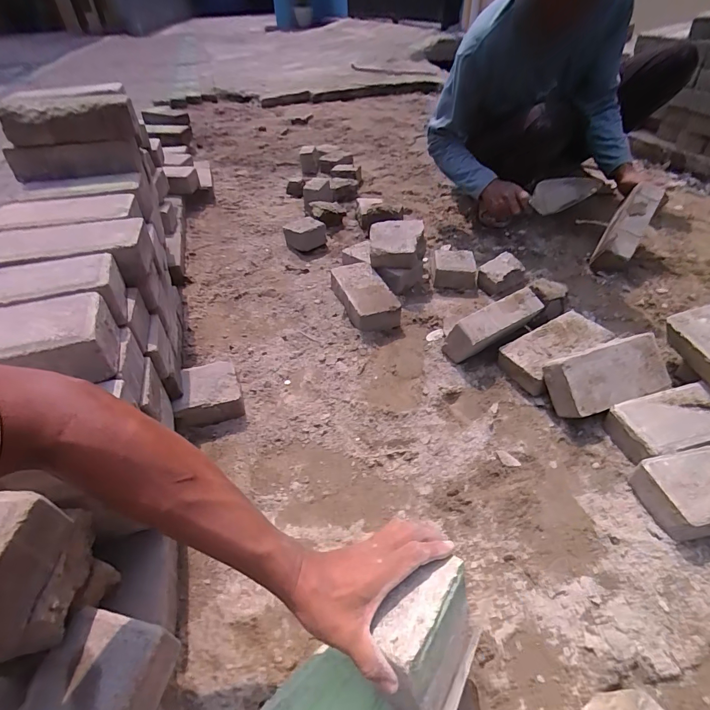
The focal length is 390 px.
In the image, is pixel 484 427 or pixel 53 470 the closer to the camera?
pixel 53 470

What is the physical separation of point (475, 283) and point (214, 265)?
28.18 inches

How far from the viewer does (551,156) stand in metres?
0.98

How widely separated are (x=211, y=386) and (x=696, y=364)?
832mm

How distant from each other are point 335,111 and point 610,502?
2169mm

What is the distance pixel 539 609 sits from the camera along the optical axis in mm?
489

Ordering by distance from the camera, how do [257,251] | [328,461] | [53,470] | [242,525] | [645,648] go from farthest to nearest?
1. [257,251]
2. [328,461]
3. [645,648]
4. [242,525]
5. [53,470]

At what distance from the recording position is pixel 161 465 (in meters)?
0.30

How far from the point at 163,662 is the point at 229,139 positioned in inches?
79.31

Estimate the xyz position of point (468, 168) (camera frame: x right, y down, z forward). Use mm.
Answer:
(305, -499, 1044)

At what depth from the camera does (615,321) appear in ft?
2.86

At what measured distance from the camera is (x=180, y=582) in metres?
0.51

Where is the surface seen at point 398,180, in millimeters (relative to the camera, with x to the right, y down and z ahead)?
(165, -656, 1457)

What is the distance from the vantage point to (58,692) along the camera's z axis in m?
0.34

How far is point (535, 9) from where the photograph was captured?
0.80 metres

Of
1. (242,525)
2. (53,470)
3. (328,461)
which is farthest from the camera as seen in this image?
(328,461)

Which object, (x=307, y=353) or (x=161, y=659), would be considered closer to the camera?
(x=161, y=659)

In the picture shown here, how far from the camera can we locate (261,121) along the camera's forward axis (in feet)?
7.29

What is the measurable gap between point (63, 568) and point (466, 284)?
93.5cm

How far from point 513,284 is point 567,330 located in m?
0.27

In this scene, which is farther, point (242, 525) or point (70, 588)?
point (70, 588)

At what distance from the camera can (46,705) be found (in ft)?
1.08

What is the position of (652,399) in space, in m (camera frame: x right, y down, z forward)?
(0.500, 0.076, 0.654)
